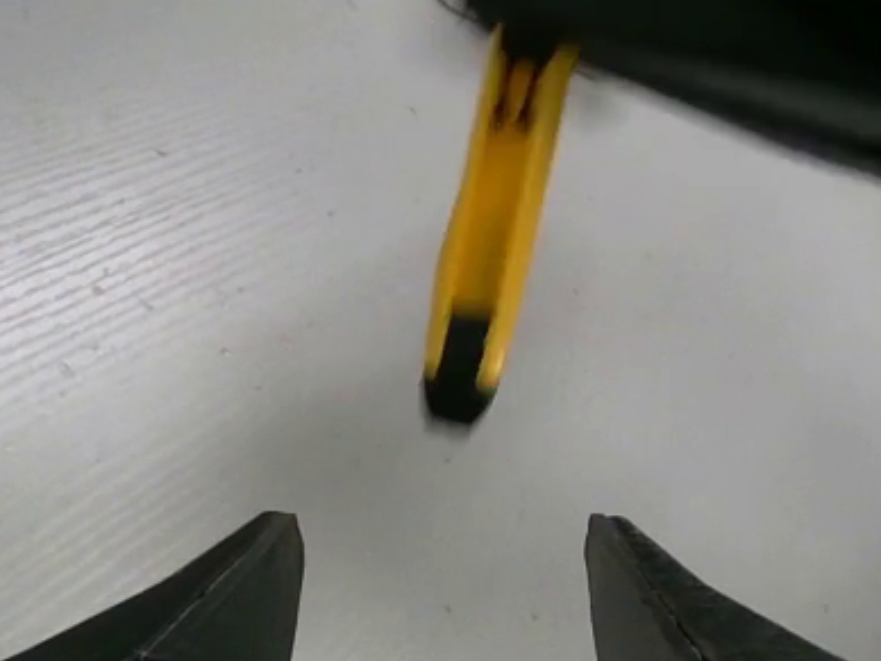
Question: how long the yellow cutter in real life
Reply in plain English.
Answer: Somewhere around 65 mm.

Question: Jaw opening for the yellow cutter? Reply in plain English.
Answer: Just about 14 mm.

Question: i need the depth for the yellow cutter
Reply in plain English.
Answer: Maybe 151 mm.

